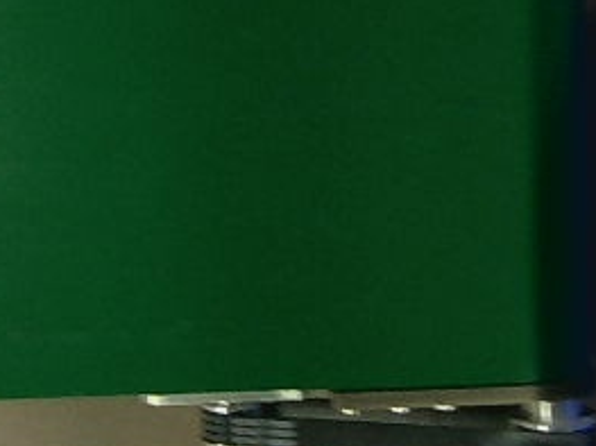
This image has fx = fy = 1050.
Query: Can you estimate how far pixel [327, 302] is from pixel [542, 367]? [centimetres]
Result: 6.7 cm.
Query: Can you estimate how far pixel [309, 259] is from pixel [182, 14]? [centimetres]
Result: 8.0 cm.
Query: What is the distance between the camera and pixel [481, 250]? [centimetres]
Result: 30.9 cm.
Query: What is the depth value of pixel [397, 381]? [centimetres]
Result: 31.4 cm.
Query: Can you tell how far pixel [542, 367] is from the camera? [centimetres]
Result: 31.3 cm.
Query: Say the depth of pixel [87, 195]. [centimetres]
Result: 30.8 cm.
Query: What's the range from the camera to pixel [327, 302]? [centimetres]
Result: 31.1 cm.
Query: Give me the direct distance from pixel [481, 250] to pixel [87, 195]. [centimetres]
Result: 11.6 cm.
